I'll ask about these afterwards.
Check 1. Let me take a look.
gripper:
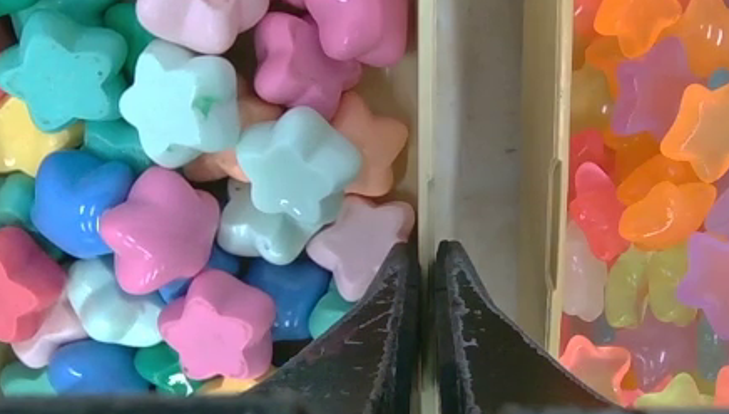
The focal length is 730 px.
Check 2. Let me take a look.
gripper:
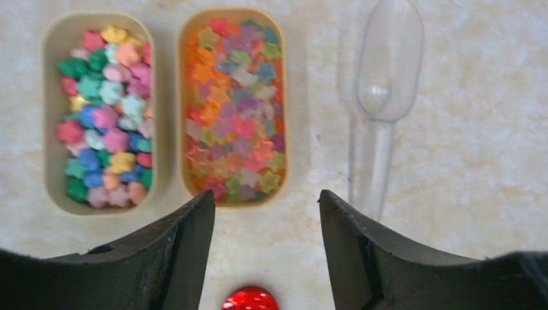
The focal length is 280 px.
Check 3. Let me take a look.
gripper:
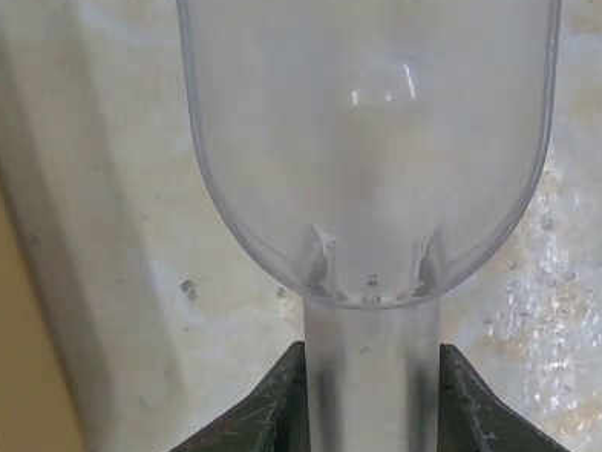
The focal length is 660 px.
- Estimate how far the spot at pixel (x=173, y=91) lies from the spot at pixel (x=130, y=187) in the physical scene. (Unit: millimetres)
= 29
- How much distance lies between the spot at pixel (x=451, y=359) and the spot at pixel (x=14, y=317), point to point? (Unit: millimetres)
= 112
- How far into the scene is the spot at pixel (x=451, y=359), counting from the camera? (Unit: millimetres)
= 127
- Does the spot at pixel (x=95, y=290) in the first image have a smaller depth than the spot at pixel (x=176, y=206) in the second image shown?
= Yes
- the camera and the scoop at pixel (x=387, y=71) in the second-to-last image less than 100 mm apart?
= No
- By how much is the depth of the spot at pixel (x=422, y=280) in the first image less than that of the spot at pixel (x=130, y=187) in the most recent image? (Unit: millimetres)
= 66
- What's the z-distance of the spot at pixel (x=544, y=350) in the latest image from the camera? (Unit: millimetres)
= 181
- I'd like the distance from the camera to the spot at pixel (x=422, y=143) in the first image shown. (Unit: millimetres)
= 132
